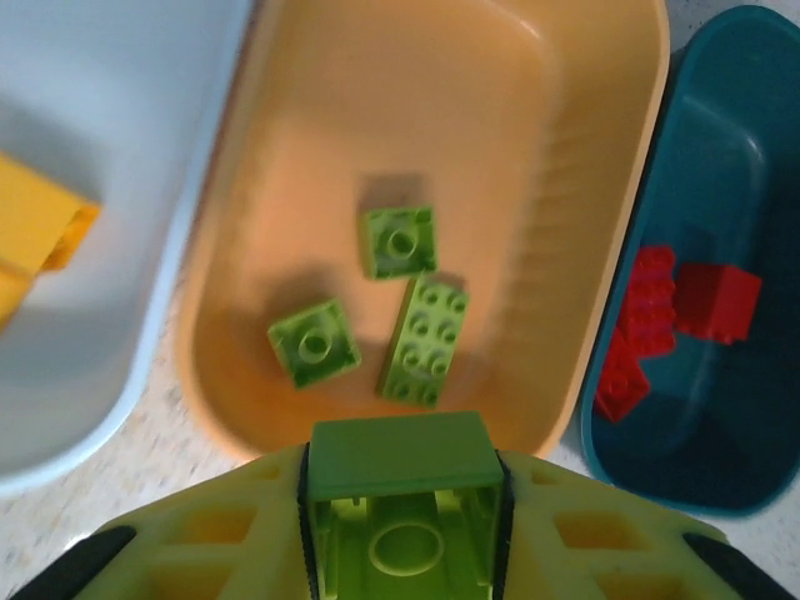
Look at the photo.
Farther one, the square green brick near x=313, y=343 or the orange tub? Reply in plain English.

In terms of distance to the camera, between the square green brick near x=313, y=343 and the orange tub the larger belongs to the orange tub.

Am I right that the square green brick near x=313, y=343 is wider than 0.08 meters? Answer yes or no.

no

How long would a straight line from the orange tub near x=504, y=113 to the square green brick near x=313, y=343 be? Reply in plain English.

From the orange tub near x=504, y=113 to the square green brick near x=313, y=343 it is 0.155 meters.

